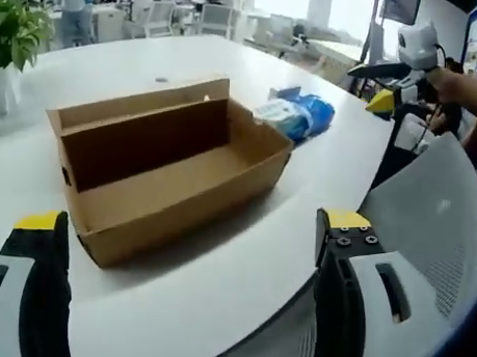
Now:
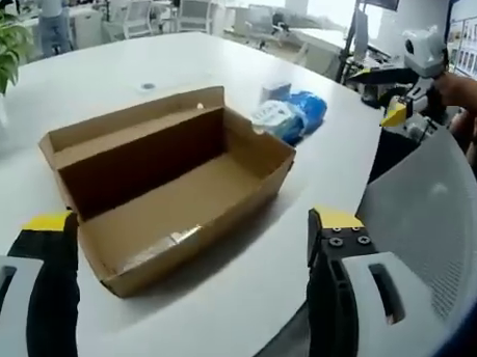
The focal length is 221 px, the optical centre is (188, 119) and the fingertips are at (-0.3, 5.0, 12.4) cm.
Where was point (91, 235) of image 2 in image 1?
[83, 204]
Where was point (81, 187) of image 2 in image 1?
[81, 157]
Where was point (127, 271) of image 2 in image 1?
[105, 229]
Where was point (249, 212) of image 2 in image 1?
[241, 198]
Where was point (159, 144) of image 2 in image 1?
[160, 126]
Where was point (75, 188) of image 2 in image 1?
[74, 156]
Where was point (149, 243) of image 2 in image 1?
[134, 214]
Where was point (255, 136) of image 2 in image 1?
[254, 126]
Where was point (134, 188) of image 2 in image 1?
[133, 166]
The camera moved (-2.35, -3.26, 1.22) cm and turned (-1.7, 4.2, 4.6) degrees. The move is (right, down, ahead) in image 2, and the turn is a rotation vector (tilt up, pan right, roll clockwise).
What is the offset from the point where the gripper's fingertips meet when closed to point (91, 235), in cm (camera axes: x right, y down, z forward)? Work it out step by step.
Same point in image 1: (83, 204)
Lens distortion: too large to triangulate
Depth by eye ≈ 25.0 cm
Right of the camera ≈ -13.2 cm
Down from the camera ≈ 15.9 cm
Offset = (right, down, depth) - fingertips = (-13.2, 15.9, 25.0) - (-0.3, 5.0, 12.4) = (-12.9, 10.9, 12.6) cm
Is that point where the fingertips would close? no
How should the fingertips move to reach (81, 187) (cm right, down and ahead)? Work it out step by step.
Same point in image 1: (81, 157)
Lens distortion: too large to triangulate
Depth by eye ≈ 25.9 cm
Right of the camera ≈ -14.3 cm
Down from the camera ≈ 9.1 cm
Offset = (right, down, depth) - fingertips = (-14.3, 9.1, 25.9) - (-0.3, 5.0, 12.4) = (-14.0, 4.1, 13.5) cm
Is that point where the fingertips would close? no
